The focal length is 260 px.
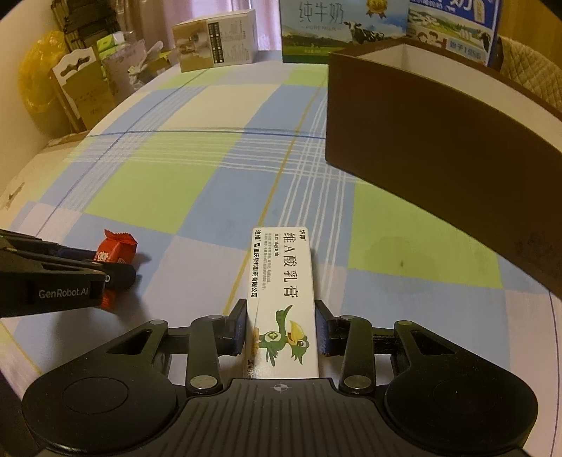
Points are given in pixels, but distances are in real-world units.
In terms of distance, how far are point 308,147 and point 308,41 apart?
0.365 meters

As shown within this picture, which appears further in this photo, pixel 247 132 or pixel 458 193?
pixel 247 132

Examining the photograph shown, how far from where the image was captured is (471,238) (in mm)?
198

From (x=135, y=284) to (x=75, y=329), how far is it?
0.239 feet

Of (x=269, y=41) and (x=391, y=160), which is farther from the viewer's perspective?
(x=269, y=41)

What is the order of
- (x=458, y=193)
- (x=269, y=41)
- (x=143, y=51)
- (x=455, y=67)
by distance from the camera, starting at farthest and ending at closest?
1. (x=143, y=51)
2. (x=269, y=41)
3. (x=455, y=67)
4. (x=458, y=193)

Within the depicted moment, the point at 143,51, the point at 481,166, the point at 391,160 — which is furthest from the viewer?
the point at 143,51

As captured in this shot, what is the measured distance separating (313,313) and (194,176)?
0.206m

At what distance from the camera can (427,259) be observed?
0.622 ft

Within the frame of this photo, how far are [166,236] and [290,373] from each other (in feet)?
0.541

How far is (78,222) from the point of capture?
0.785 ft

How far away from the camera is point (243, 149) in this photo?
0.291m

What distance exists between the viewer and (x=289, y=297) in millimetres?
134

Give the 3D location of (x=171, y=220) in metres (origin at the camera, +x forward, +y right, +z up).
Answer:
(0.229, -0.101, 0.021)

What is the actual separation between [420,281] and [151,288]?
0.208m

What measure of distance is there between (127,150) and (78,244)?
172 mm

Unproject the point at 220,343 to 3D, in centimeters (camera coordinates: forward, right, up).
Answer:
(9.4, -2.3, -3.8)

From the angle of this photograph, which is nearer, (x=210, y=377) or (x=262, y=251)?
(x=210, y=377)

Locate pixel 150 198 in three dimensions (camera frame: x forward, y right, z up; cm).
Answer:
(25.1, -13.7, 4.7)

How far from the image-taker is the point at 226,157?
283 millimetres

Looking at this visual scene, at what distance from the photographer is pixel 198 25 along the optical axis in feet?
1.372

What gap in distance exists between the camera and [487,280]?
17.2 centimetres

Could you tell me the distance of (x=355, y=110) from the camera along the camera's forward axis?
0.649ft
